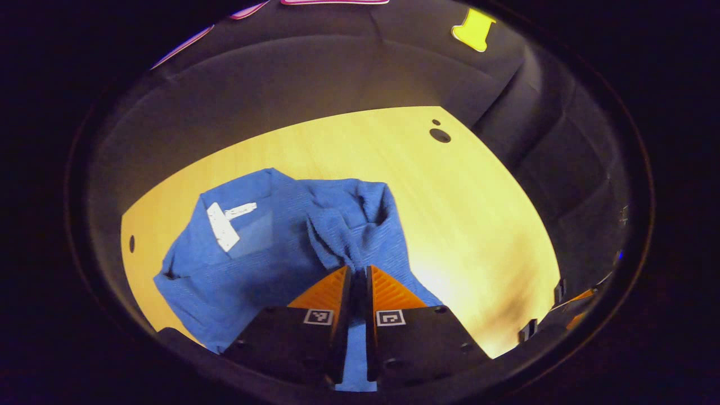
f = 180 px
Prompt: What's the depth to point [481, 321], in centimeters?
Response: 18.5 cm

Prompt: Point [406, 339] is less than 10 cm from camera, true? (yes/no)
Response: yes

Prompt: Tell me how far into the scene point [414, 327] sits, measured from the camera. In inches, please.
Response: 2.4 in

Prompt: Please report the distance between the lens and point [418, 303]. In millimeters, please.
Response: 85 mm

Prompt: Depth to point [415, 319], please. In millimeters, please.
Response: 66 mm

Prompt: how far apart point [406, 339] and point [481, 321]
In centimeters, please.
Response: 26.9 cm

